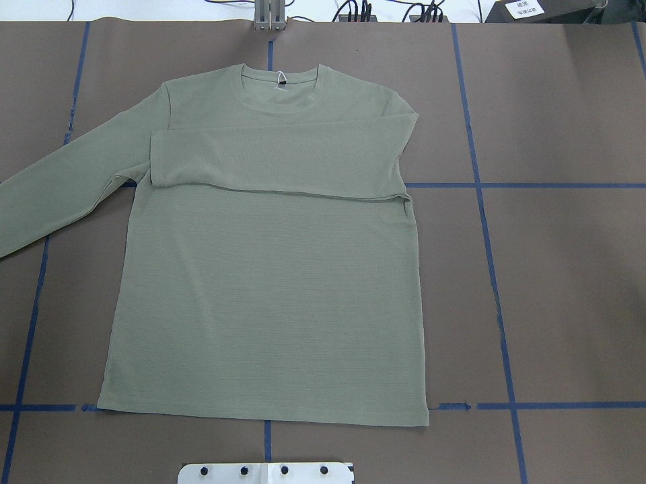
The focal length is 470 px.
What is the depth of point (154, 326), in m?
0.80
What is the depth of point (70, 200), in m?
0.88
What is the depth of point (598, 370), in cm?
78.8
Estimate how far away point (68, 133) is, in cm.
93.5
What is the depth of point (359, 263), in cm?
84.4
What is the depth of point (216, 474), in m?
0.71
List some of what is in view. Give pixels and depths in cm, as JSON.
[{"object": "aluminium frame post", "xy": [269, 15], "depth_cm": 98.9}]
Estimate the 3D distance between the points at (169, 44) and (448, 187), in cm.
66.0
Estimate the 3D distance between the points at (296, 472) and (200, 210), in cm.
47.4
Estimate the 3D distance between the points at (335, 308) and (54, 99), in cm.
71.2
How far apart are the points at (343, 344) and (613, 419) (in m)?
0.45
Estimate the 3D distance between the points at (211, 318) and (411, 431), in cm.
37.2
